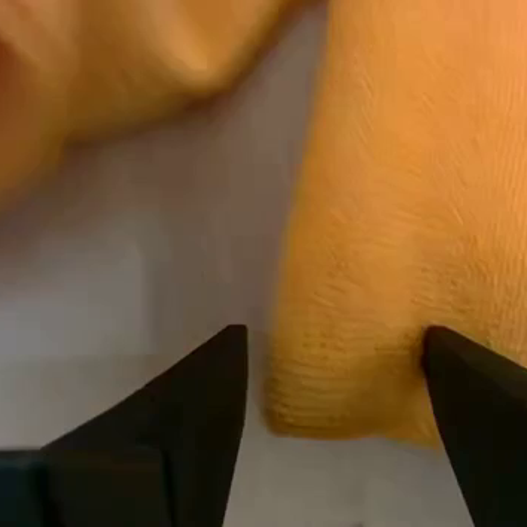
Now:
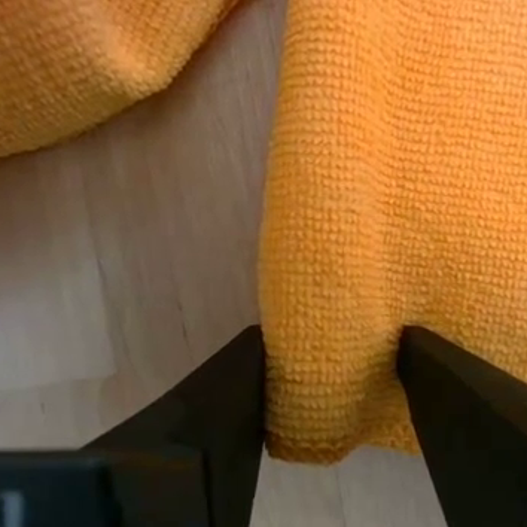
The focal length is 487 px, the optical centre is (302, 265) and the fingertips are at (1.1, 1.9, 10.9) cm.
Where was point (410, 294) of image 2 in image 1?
[436, 292]
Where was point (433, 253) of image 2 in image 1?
[463, 254]
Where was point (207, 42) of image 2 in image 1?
[264, 43]
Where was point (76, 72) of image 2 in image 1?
[144, 67]
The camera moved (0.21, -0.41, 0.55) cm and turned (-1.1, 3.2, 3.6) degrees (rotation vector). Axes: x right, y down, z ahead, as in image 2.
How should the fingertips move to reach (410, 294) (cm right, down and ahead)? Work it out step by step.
Match in image 1: (436, 292)
Lens distortion: small
Without the rotation = (436, 292) rotated by (1.1, -3.2, -3.6) degrees = (408, 275)
Shift in y = 275 - 294 = -19 px
Pixels from centre = 275 - 265 = 10 px
Depth = (focal length * move down - pixels from centre * move ahead) / shift = (487 * (-0.41) - 10 * 0.55) / (-19) = (-199.67 - 5.5) / (-19) = -205.17 / (-19) = 10.8 cm
Right of the camera = (x - centre x) * depth / focal length = (410 - 302) * 10.8 / 487 = 2.4 cm
Down from the camera = (y - centre y) * depth / focal length = (294 - 265) * 10.8 / 487 = 0.6 cm
Offset = (right, down, depth) - fingertips = (2.4, 0.6, 10.8) - (1.1, 1.9, 10.9) = (1.3, -1.3, -0.1) cm
If I closed now, would that point be between the fingertips? maybe
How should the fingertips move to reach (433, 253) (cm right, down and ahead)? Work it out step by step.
Match in image 1: (463, 254)
Lens distortion: small
Without the rotation = (463, 254) rotated by (1.1, -3.2, -3.6) degrees = (432, 236)
Shift in y = 236 - 253 = -17 px
Pixels from centre = 236 - 265 = -29 px
Depth = (focal length * move down - pixels from centre * move ahead) / shift = (487 * (-0.41) - (-29) * 0.55) / (-17) = (-199.67 - (-15.95)) / (-17) = -183.72 / (-17) = 10.8 cm
Right of the camera = (x - centre x) * depth / focal length = (433 - 302) * 10.8 / 487 = 2.9 cm
Down from the camera = (y - centre y) * depth / focal length = (253 - 265) * 10.8 / 487 = -0.3 cm
Offset = (right, down, depth) - fingertips = (2.9, -0.3, 10.8) - (1.1, 1.9, 10.9) = (1.8, -2.2, -0.1) cm
If I closed now, would that point be between the fingertips? no
